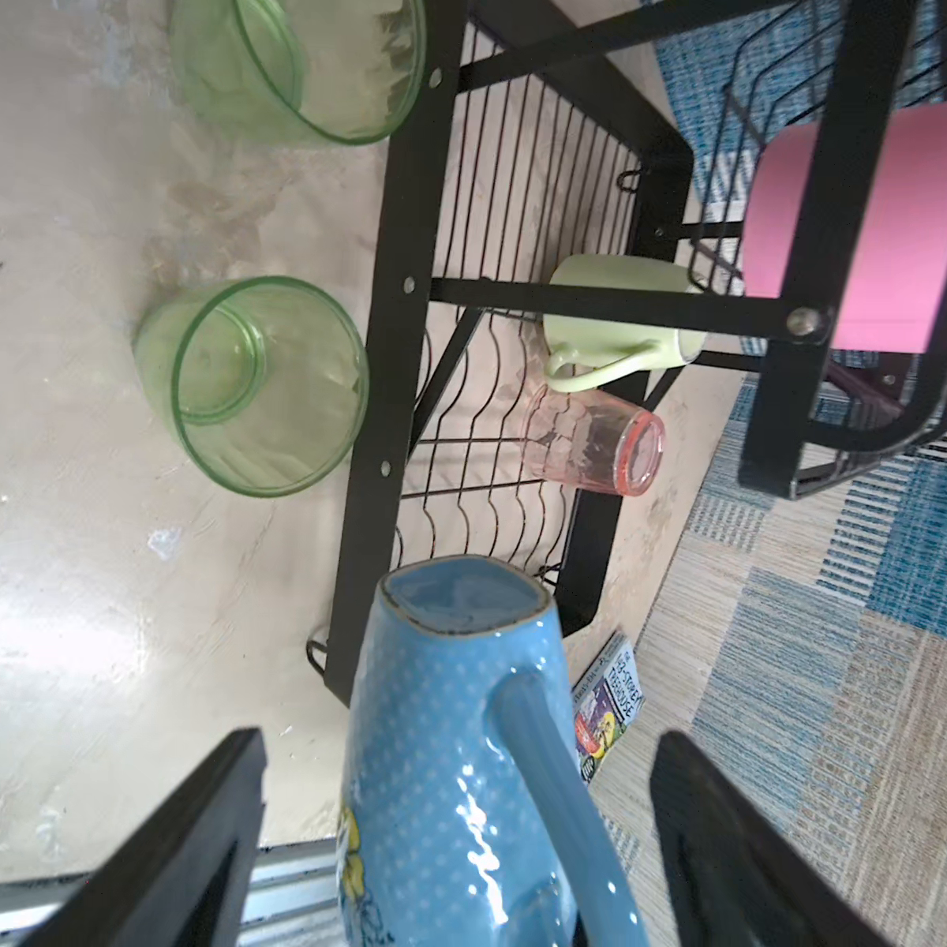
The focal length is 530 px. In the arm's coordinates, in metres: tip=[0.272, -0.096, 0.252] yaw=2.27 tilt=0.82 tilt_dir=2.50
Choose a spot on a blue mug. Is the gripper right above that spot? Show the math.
Blue mug: at (473, 840)
Spot straight below the gripper: (101, 464)
Error right in the image: about 0.021 m
Error up in the image: about -0.051 m
Image right, in the arm's axes = (cos(yaw), sin(yaw)) = (cos(2.27), sin(2.27)) = (-0.644, 0.765)
Image up, in the arm's axes = (-sin(yaw), cos(yaw)) = (-0.765, -0.644)
Move = error right * image right + error up * image up = 0.021 * (-0.644, 0.765) + (-0.051) * (-0.765, -0.644) = (0.025, 0.049) m
New position = tip + move = (0.272, -0.096) + (0.025, 0.049) = (0.297, -0.047) m
Length of the move = sqrt(0.025^2 + 0.049^2) = 0.055 m
Lined up (within 0.02 m)? 0.055 >= 0.02, so no
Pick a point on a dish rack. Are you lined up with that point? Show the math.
Dish rack: at (537, 162)
Spot straight below the gripper: (101, 464)
Error right in the image: about 0.304 m
Error up in the image: about 0.158 m
Image right, in the arm's axes = (cos(yaw), sin(yaw)) = (cos(2.27), sin(2.27)) = (-0.644, 0.765)
Image up, in the arm's axes = (-sin(yaw), cos(yaw)) = (-0.765, -0.644)
Move = error right * image right + error up * image up = 0.304 * (-0.644, 0.765) + 0.158 * (-0.765, -0.644) = (-0.317, 0.131) m
New position = tip + move = (0.272, -0.096) + (-0.317, 0.131) = (-0.045, 0.035) m
Length of the move = sqrt((-0.317)^2 + 0.131^2) = 0.343 m
Lined up (within 0.02 m)? 0.343 >= 0.02, so no
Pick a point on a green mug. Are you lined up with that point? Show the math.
Green mug: at (621, 349)
Spot straight below the gripper: (101, 464)
Error right in the image: about 0.312 m
Error up in the image: about 0.033 m
Image right, in the arm's axes = (cos(yaw), sin(yaw)) = (cos(2.27), sin(2.27)) = (-0.644, 0.765)
Image up, in the arm's axes = (-sin(yaw), cos(yaw)) = (-0.765, -0.644)
Move = error right * image right + error up * image up = 0.312 * (-0.644, 0.765) + 0.033 * (-0.765, -0.644) = (-0.226, 0.217) m
New position = tip + move = (0.272, -0.096) + (-0.226, 0.217) = (0.046, 0.121) m
Length of the move = sqrt((-0.226)^2 + 0.217^2) = 0.313 m
Lined up (within 0.02 m)? 0.313 >= 0.02, so no
